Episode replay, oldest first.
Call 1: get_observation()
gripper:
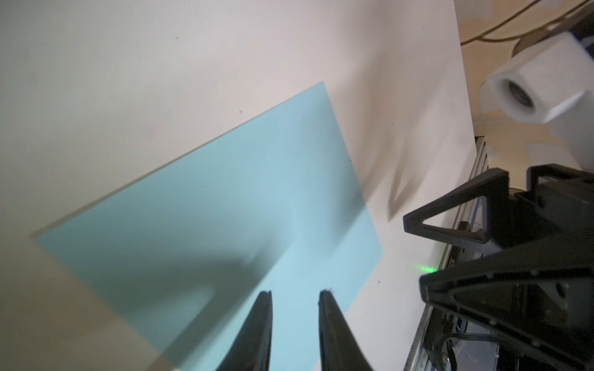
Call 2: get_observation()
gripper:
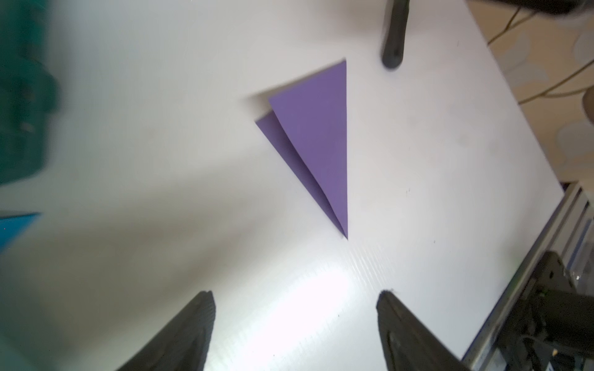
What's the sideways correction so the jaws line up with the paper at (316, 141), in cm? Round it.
right: 2
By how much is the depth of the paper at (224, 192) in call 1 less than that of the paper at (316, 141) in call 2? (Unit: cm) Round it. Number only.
12
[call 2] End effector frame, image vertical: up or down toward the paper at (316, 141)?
up
